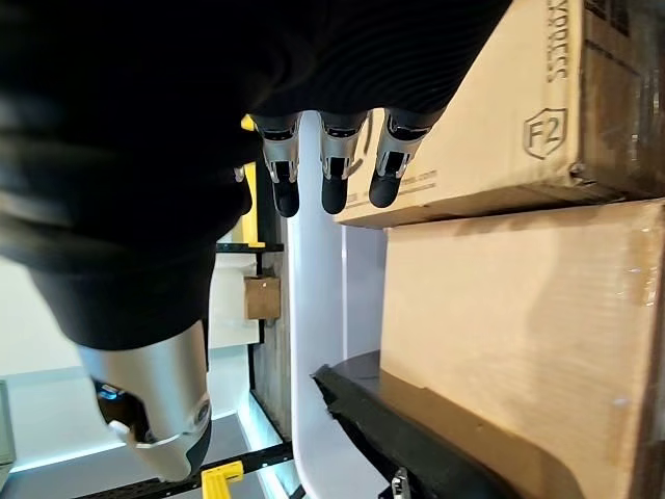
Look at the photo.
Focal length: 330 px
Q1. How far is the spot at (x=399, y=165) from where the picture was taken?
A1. The camera's distance to the spot at (x=399, y=165) comes out to 14.0 cm.

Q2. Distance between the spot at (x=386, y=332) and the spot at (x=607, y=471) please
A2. The spot at (x=607, y=471) lies at a distance from the spot at (x=386, y=332) of about 23.6 cm.

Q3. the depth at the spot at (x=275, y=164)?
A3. Measured from the camera, the spot at (x=275, y=164) is 15.3 cm away.

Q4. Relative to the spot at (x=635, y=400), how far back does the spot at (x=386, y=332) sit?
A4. The spot at (x=386, y=332) is farther from the camera than the spot at (x=635, y=400) by 22.8 cm.

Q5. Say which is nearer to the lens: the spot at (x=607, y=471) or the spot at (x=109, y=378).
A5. When the spot at (x=607, y=471) and the spot at (x=109, y=378) are compared by distance to the camera, the closer is the spot at (x=109, y=378).

